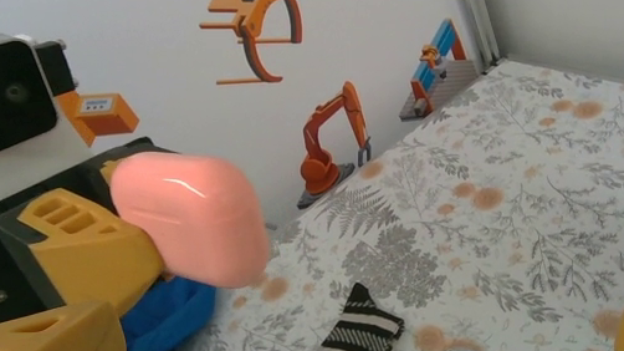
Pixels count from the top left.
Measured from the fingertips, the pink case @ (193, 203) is 73 millimetres away.
